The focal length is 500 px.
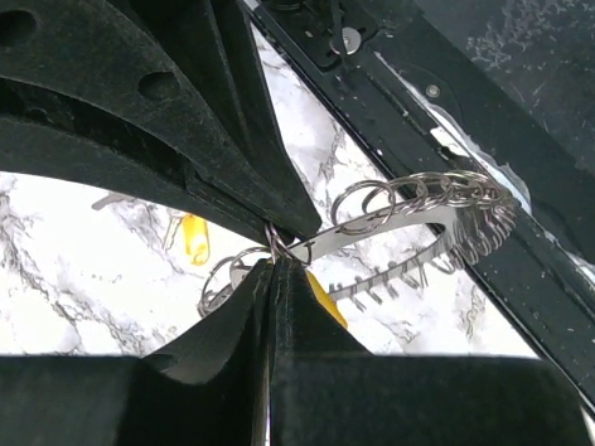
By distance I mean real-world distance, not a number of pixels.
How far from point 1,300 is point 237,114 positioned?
17.07 inches

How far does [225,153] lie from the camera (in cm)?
12.2

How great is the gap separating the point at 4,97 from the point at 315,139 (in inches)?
14.71

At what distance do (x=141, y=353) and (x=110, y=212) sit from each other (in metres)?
0.14

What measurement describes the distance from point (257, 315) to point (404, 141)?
367mm

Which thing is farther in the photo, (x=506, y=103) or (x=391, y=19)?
(x=391, y=19)

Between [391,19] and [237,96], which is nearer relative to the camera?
[237,96]

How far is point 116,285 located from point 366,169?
0.25 m

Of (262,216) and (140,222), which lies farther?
(140,222)

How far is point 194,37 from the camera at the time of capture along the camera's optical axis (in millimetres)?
131

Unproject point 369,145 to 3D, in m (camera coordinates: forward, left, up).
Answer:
(0.444, -0.065, 0.070)

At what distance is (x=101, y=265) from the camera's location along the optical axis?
1.503ft

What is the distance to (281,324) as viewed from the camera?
94 millimetres

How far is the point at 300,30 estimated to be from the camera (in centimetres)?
48.2

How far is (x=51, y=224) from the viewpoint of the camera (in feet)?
1.57

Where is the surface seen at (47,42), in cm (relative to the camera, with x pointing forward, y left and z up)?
(7.9, 4.0, 2.9)

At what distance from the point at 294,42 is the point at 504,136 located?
21.8cm

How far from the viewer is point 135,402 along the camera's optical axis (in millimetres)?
35

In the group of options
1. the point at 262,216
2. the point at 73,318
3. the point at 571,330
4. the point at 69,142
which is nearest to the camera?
the point at 69,142

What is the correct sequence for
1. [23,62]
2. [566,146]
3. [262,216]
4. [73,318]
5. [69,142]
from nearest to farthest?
1. [23,62]
2. [69,142]
3. [262,216]
4. [566,146]
5. [73,318]

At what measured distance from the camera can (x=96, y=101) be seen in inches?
3.81

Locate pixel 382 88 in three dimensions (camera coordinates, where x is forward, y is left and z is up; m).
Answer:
(0.456, -0.079, 0.125)

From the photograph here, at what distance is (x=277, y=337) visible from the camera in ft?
0.29
